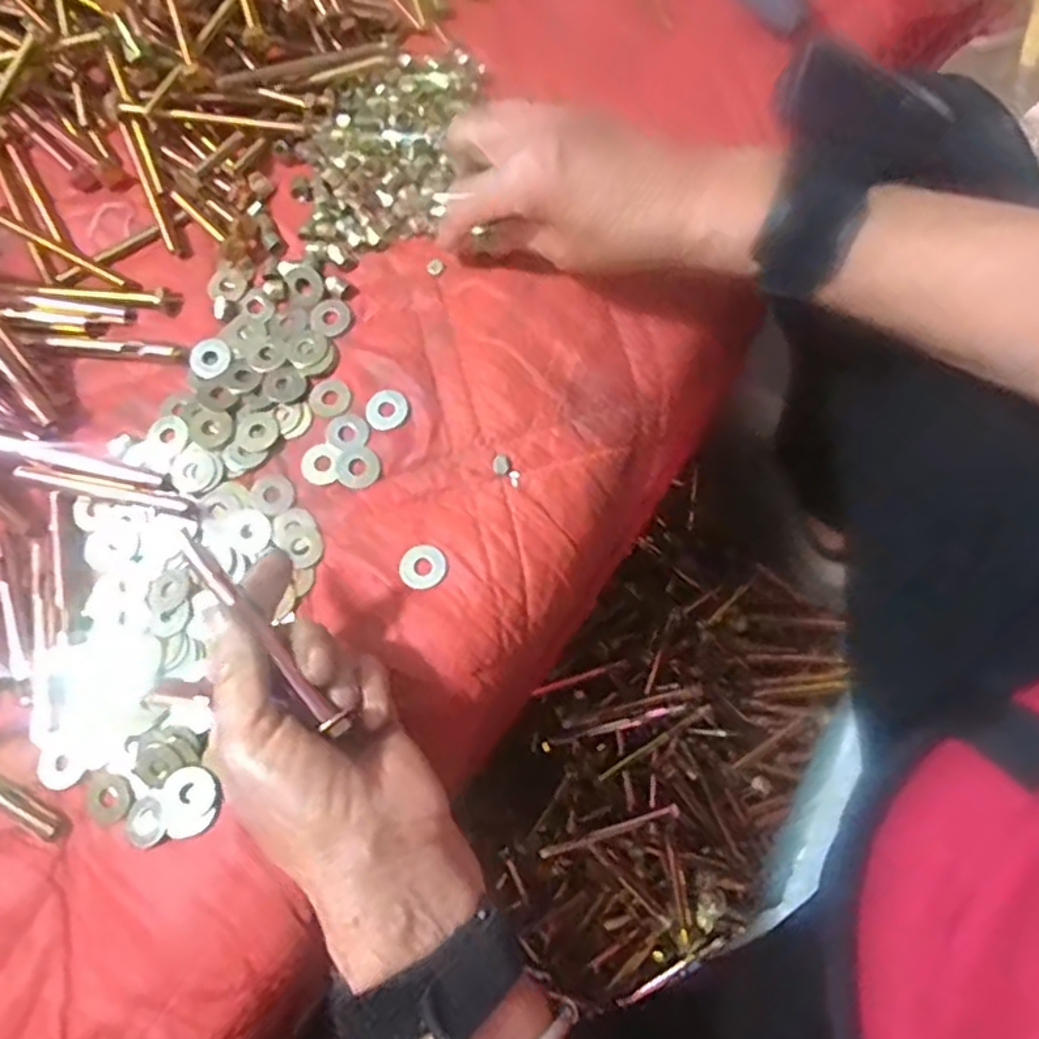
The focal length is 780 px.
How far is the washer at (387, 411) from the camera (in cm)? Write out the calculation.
Edge pixels: (364, 411), (410, 411)
Real span: about 2.3 cm
Span in the image = 410 - 364 = 46 px
Distance from the camera = focal length * real span / span in the image = 780 * 2.3 / 46 = 39.0 cm
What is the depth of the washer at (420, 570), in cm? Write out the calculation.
Edge pixels: (398, 568), (448, 568)
Real span: about 2.4 cm
Span in the image = 448 - 398 = 50 px
Distance from the camera = focal length * real span / span in the image = 780 * 2.4 / 50 = 37.4 cm
